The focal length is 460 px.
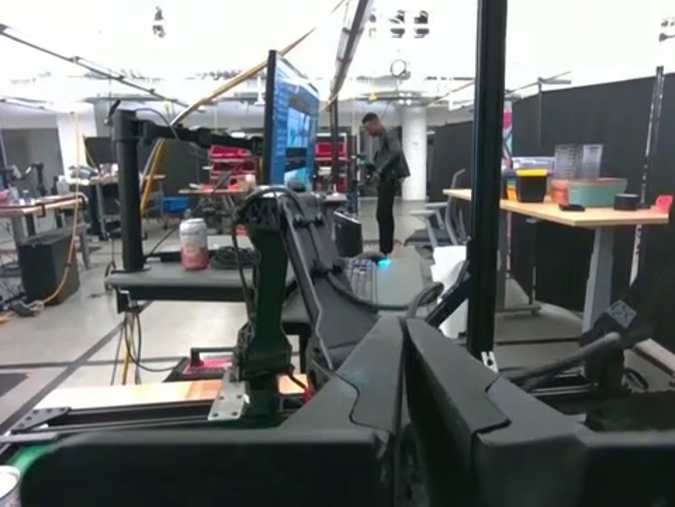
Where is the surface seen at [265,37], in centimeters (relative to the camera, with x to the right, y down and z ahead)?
(-70.0, -210.6, 448.5)

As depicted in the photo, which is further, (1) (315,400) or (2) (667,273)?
(2) (667,273)

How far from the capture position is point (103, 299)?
4.094 m

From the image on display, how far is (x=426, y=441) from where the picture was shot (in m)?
0.083

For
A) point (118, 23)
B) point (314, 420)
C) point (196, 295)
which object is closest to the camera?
point (314, 420)

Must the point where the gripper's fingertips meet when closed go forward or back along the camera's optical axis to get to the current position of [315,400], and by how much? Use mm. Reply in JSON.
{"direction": "back", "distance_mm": 44}

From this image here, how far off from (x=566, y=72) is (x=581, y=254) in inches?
63.84

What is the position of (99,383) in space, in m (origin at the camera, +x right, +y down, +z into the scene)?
(-1.321, 0.725, 2.579)

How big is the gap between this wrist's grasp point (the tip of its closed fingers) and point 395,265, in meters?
1.380

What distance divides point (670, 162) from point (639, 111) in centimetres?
39.7

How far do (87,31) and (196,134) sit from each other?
426.6 centimetres

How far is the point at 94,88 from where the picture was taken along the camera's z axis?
4.735 meters

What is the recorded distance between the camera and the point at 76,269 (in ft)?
14.065

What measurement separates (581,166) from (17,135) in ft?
16.698

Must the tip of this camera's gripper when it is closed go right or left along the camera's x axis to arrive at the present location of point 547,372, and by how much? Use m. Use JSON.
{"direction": "right", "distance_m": 0.370}

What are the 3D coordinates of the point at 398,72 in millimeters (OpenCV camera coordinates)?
(624, -1824, 4578)

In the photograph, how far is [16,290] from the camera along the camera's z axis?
396.3cm

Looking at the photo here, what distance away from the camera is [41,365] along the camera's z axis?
2838 millimetres

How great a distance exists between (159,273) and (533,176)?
2418 mm

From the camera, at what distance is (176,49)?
4608 millimetres

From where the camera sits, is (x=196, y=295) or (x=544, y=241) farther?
(x=544, y=241)

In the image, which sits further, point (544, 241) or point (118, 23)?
point (118, 23)

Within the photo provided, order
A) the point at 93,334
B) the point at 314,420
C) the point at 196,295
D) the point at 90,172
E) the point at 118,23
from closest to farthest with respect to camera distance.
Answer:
1. the point at 314,420
2. the point at 196,295
3. the point at 93,334
4. the point at 118,23
5. the point at 90,172

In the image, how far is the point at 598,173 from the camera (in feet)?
8.961

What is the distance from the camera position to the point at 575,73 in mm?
3636

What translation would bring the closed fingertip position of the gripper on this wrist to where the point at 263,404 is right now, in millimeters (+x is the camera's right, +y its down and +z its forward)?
(-132, 220, 617)

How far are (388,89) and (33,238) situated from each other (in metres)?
3.547
